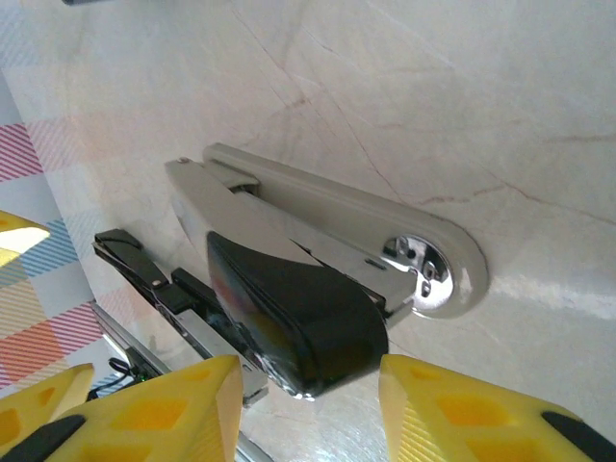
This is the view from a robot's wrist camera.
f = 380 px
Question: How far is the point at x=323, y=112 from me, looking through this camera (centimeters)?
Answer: 14.6 cm.

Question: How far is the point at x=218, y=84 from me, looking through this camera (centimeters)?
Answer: 18.8 cm.

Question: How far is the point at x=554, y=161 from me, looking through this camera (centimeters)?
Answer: 9.6 cm.

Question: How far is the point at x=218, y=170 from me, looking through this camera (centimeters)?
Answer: 18.8 cm.

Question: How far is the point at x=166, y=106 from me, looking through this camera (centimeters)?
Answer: 23.3 cm.

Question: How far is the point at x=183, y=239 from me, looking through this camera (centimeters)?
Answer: 28.9 cm.

